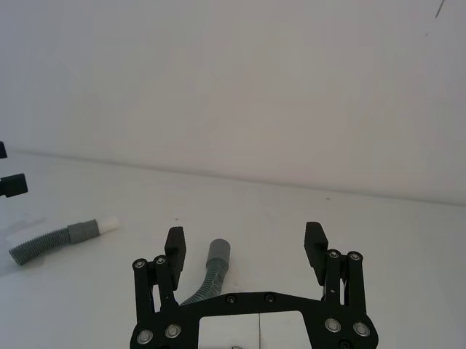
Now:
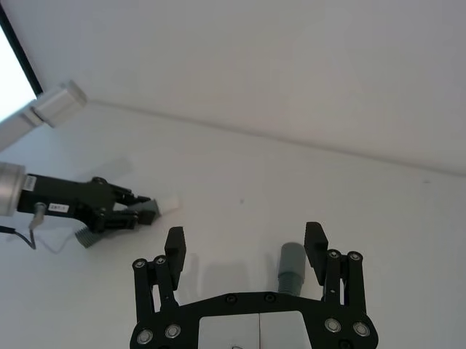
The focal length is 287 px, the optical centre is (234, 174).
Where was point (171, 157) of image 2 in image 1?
[112, 186]
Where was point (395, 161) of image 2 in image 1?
[308, 181]
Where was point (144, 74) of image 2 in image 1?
[87, 115]
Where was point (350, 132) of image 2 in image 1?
[270, 158]
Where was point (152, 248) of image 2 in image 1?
[91, 262]
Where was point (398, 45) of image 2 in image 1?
[294, 87]
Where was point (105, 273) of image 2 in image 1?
[41, 286]
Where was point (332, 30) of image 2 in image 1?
[245, 76]
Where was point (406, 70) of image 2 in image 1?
[302, 106]
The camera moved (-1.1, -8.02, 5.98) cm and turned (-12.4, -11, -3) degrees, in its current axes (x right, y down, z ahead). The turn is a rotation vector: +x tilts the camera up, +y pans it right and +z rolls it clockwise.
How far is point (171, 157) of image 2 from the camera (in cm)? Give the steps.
Same point in image 1: (112, 186)
Lens distortion: small
Corrected for the turn = (112, 186) rotated by (12.4, 11, 3) degrees = (173, 120)
Parallax in y = 120 - 157 = -37 px
Pixels from centre = 120 - 174 = -54 px
Depth = (focal length * move down - pixels from centre * move ahead) / parallax = (287 * (-8.02) - (-54) * 5.98) / (-37) = (-2301.74 - (-322.92)) / (-37) = -1978.82 / (-37) = 53.5 cm
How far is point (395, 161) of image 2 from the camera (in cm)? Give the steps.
Same point in image 1: (308, 181)
Lens distortion: small
Corrected for the turn = (308, 181) rotated by (12.4, 11, 3) degrees = (374, 122)
Parallax in y = 122 - 161 = -39 px
Pixels from centre = 122 - 174 = -52 px
Depth = (focal length * move down - pixels from centre * move ahead) / parallax = (287 * (-8.02) - (-52) * 5.98) / (-39) = (-2301.74 - (-310.96)) / (-39) = -1990.78 / (-39) = 51.0 cm
